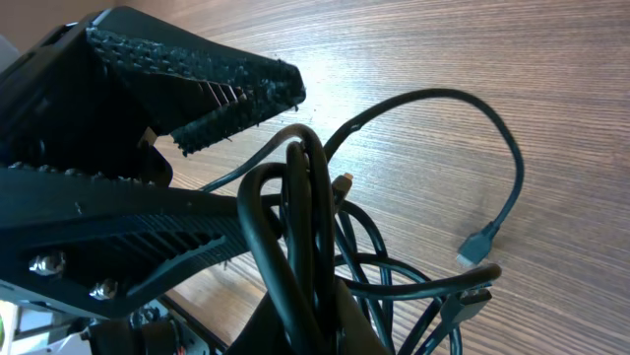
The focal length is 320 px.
The camera's distance to the spot at pixel column 199, row 30 is greater than its distance to the spot at pixel column 300, row 30 by 14.9 centimeters.
Of the spot at pixel column 56, row 191 and the spot at pixel column 394, row 134, the camera is closer to the spot at pixel column 56, row 191.
The camera sees the spot at pixel column 345, row 147 at a depth of 38.7 centimeters.
Going straight from the spot at pixel column 56, row 191 to the spot at pixel column 199, row 30 covers 60.3 centimeters.
Looking through the camera, the spot at pixel column 308, row 164 is about 9.5 centimeters away.
The actual distance between the spot at pixel column 300, row 30 and the spot at pixel column 394, row 134 is close to 21.0 centimeters.
The distance between the lens and the spot at pixel column 381, row 127 is 36.2 centimeters.
From the spot at pixel column 308, row 164 to the spot at pixel column 345, row 147 it is 29.7 centimeters.
